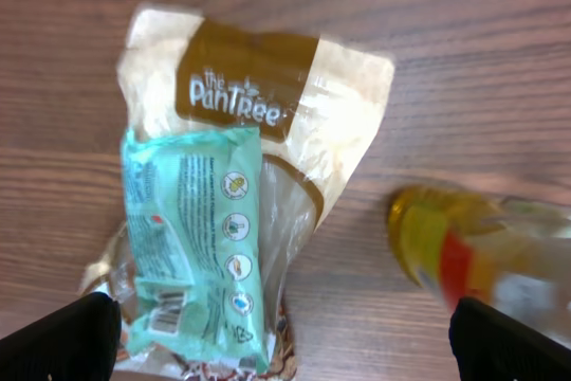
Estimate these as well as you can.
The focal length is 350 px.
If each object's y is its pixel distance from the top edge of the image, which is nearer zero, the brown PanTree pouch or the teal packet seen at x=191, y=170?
The brown PanTree pouch.
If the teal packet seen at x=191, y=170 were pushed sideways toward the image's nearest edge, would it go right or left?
Left.
